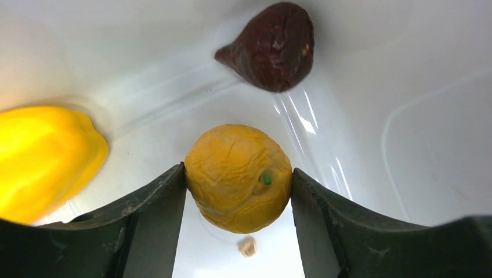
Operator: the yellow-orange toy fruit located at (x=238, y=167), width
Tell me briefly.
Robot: About 5.1 cm, judging by the image.
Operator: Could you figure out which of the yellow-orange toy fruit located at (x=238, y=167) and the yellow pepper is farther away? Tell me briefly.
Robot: The yellow pepper is further.
